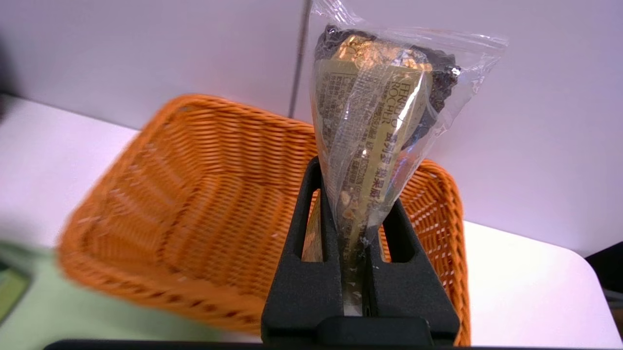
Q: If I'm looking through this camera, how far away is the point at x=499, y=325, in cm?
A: Around 32.5 centimeters.
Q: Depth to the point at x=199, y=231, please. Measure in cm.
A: Around 31.1 centimeters.
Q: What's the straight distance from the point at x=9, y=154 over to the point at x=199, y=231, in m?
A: Around 0.240 meters.
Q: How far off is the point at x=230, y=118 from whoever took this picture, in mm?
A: Around 321 millimeters.
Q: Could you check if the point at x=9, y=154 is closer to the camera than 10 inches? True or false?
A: False.
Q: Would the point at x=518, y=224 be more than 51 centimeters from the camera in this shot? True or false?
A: False.
